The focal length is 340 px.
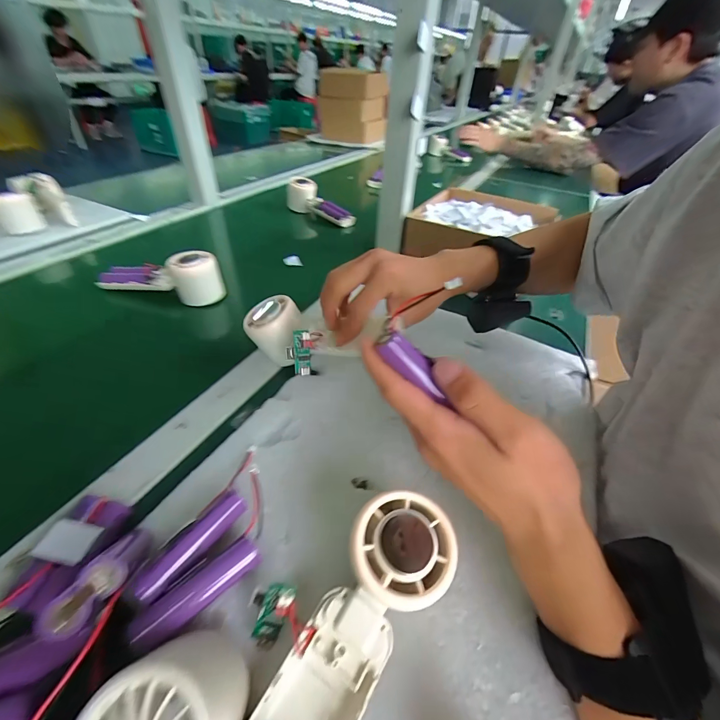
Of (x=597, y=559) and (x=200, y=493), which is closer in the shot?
(x=597, y=559)

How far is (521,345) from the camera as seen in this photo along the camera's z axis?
404 millimetres

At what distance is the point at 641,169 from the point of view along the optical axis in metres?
1.054

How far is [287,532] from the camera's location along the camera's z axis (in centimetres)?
23.5

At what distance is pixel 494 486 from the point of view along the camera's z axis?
6.82 inches

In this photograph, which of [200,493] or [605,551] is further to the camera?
[200,493]

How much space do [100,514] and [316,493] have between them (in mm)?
146

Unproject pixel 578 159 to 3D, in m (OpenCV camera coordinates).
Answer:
(0.718, -0.658, 1.106)

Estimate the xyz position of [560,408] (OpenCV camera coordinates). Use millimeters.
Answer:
(195, 47, 328)

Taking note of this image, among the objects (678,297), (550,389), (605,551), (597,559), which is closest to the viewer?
(597,559)

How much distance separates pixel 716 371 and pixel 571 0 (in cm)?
240.9

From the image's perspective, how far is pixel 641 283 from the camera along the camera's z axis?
0.851 feet

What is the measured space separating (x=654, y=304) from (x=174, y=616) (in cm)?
36.8

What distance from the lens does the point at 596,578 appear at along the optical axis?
165 millimetres

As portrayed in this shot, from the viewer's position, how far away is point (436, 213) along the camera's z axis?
555 mm

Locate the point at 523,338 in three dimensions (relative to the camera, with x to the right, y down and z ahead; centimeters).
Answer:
(20.1, -2.6, 41.4)

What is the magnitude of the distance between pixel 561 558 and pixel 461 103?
9.289 feet

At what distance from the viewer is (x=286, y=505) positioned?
0.815 ft

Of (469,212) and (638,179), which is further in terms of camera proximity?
(638,179)

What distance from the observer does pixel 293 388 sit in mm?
330

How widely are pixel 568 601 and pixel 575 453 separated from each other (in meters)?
0.162

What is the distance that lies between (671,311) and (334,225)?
1.862 ft

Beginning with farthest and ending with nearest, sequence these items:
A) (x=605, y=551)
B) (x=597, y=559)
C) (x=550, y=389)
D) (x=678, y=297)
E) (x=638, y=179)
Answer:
(x=638, y=179) → (x=550, y=389) → (x=678, y=297) → (x=605, y=551) → (x=597, y=559)
